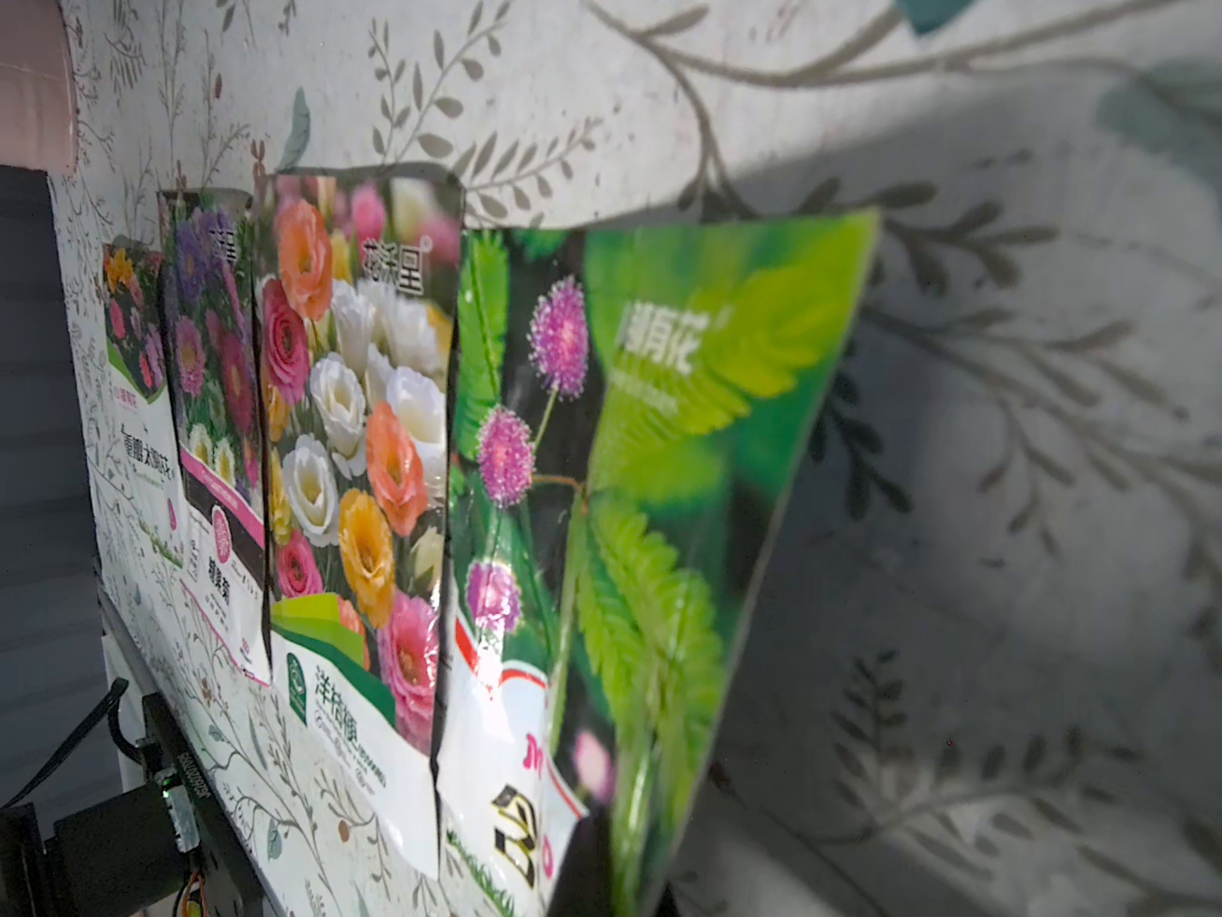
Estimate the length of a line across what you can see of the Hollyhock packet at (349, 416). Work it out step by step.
Physical size ≈ 16.7 cm
Opposite edges: (338, 759), (358, 171)
Size in pixels = √((358 - 338)² + (759 - 171)²) = 588 px
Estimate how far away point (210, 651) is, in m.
0.32
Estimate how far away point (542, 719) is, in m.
0.13
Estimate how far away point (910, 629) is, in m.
0.08
